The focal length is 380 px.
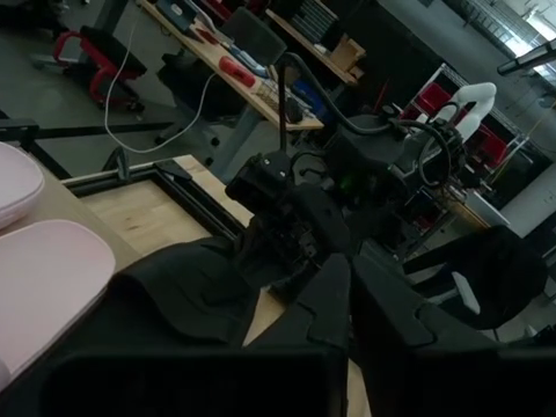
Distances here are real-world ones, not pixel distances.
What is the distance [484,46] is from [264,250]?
16.306ft

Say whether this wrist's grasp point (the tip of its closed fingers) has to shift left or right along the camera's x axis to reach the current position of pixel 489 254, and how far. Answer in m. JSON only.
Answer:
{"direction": "right", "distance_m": 1.161}

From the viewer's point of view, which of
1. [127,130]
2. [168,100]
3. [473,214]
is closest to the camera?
[473,214]

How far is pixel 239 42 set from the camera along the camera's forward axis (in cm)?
262.2

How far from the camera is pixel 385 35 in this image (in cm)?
422.2

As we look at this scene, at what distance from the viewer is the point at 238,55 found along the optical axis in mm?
2411

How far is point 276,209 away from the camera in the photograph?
0.334 metres

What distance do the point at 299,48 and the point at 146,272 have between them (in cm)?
463.2

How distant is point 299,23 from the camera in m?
4.509

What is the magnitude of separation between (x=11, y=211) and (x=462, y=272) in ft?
7.133

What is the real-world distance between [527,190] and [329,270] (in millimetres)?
5295

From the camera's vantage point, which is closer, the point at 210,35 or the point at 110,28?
the point at 210,35

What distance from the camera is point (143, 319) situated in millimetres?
298

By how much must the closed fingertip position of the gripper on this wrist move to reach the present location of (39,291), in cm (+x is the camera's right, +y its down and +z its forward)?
(-17.5, 3.4, 15.0)

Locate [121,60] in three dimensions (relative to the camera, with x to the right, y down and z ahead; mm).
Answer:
(-1004, -951, 2515)

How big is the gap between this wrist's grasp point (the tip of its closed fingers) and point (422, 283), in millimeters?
2342

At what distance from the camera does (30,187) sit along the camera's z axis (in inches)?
12.51

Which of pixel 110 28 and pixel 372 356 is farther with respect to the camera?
pixel 110 28

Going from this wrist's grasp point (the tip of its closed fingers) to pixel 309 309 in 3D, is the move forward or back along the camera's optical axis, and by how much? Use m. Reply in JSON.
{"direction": "back", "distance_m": 0.037}

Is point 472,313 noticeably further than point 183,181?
Yes

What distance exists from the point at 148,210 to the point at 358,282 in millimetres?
639

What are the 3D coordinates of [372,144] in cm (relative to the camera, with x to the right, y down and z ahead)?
(8.9, -6.0, 34.7)

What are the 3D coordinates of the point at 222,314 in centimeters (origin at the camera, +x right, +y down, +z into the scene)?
(-4.5, 8.8, 31.6)

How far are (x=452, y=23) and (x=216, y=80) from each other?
3385 mm

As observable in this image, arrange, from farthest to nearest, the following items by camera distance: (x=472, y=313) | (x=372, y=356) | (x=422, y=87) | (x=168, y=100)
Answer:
1. (x=422, y=87)
2. (x=168, y=100)
3. (x=472, y=313)
4. (x=372, y=356)

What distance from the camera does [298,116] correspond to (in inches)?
83.25

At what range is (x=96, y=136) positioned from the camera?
2339mm
